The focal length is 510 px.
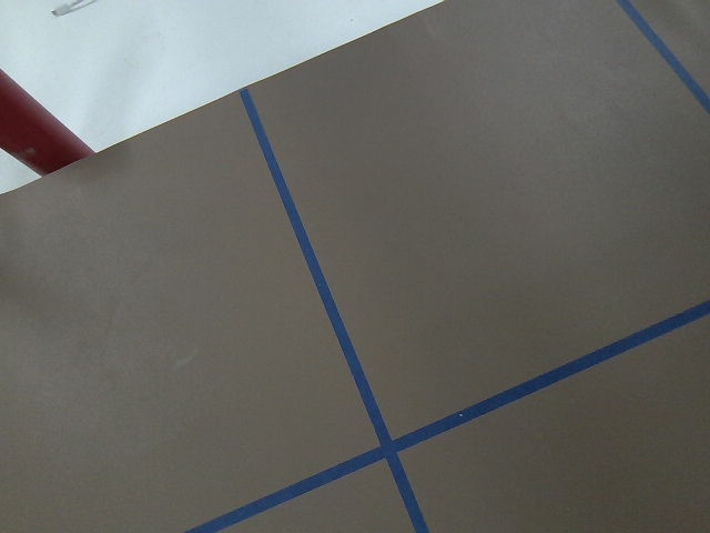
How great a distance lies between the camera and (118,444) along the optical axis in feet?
1.509

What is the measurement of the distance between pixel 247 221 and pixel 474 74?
27.6 centimetres

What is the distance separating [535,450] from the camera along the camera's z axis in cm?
41.4

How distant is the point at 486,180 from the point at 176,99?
412 mm

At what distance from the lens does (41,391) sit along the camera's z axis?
484 millimetres

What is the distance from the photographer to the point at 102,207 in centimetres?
53.7

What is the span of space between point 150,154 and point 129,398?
0.252 meters

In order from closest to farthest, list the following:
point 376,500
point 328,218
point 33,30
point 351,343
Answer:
point 376,500 → point 351,343 → point 328,218 → point 33,30

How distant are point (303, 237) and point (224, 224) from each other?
0.082 meters

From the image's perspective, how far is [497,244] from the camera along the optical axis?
47.1 centimetres

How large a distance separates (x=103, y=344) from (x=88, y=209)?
148 millimetres

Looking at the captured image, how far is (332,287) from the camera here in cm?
47.9

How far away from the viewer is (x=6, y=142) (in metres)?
0.528

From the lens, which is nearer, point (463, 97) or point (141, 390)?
point (141, 390)

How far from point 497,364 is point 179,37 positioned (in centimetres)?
58.7

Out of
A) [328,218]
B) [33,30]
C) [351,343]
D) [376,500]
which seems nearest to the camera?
[376,500]

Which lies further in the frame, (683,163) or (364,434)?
(683,163)

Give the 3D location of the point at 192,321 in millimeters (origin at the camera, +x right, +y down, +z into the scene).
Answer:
(-153, 50, 487)

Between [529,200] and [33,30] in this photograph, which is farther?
[33,30]

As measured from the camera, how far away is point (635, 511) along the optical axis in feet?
1.286

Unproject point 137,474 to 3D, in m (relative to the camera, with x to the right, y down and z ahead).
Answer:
(-0.190, 0.180, 0.450)

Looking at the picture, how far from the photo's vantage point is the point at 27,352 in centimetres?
49.8

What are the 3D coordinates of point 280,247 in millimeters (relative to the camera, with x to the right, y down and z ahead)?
(-72, -21, 499)
